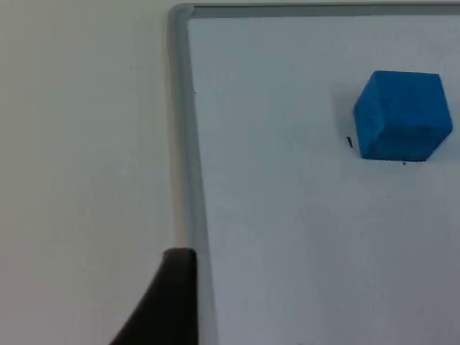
Teleop here, how wide is the blue cube so I can set the jaws (cm)?
7.2

